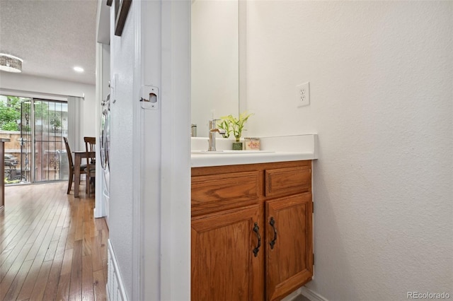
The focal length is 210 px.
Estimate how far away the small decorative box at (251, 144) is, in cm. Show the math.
Endpoints: (244, 143), (260, 143)
Physical size ≈ 11.3 cm
Size in the image = 260 − 244 = 16 px
Distance from the camera = focal length × physical size ÷ size in the image = 210 × 11.3 ÷ 16 = 148.3 cm
